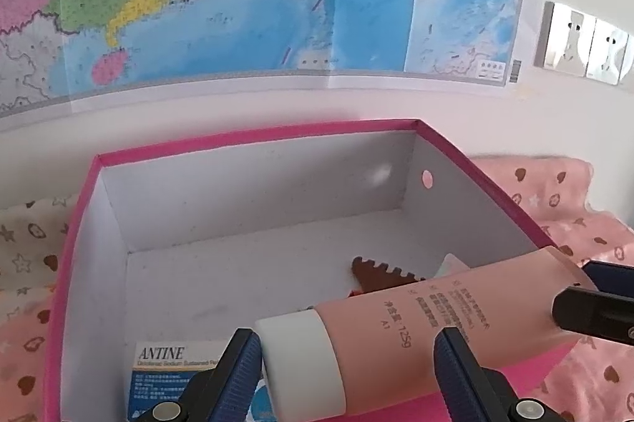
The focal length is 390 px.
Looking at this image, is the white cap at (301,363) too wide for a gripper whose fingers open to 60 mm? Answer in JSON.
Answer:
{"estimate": false}
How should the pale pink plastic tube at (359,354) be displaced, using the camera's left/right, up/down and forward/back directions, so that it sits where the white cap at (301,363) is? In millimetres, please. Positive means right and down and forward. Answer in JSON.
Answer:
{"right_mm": -19, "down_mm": 2, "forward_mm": -5}
